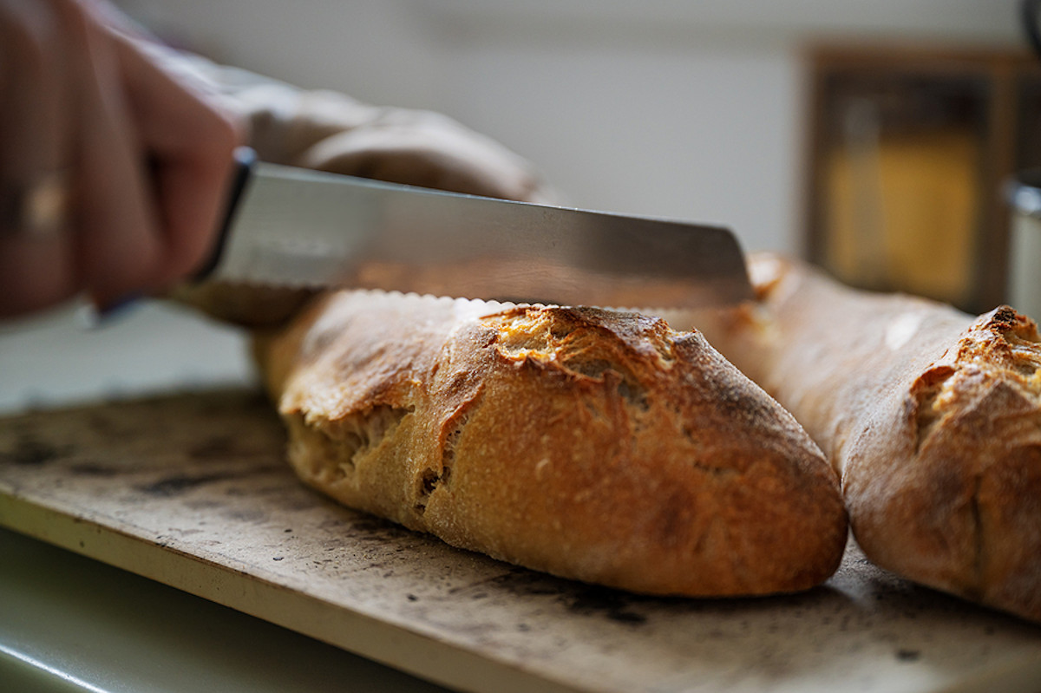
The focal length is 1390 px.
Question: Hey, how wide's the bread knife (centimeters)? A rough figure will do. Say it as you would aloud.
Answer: four centimetres

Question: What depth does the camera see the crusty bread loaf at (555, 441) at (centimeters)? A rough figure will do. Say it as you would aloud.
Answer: forty-five centimetres

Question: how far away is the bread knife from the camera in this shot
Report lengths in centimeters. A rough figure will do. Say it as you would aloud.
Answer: fifty-one centimetres

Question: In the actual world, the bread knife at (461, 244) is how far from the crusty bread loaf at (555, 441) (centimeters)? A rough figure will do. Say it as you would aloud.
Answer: ten centimetres

